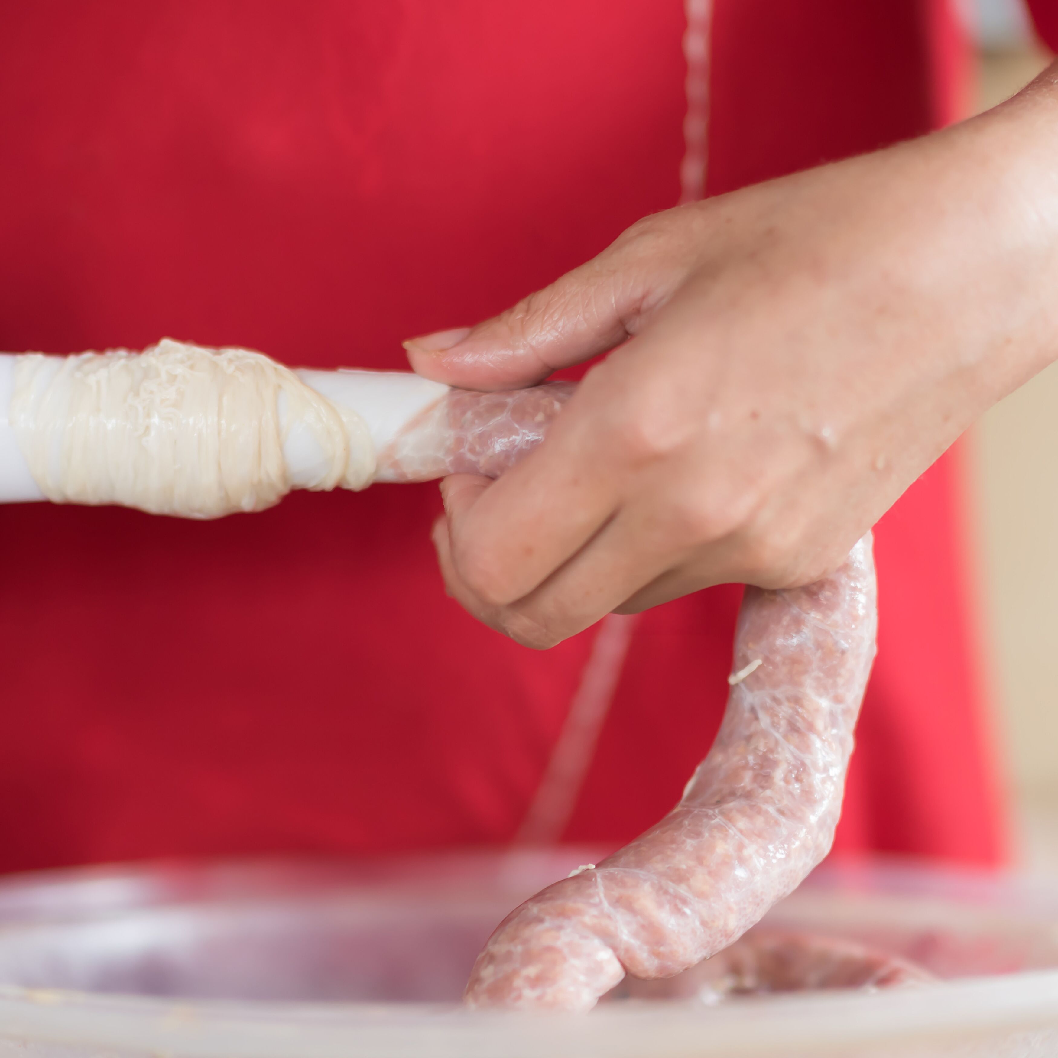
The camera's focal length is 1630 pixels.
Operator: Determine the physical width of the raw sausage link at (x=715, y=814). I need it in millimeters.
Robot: About 39 millimeters across.
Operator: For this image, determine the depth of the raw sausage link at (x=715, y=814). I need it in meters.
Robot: 0.435 meters or so.
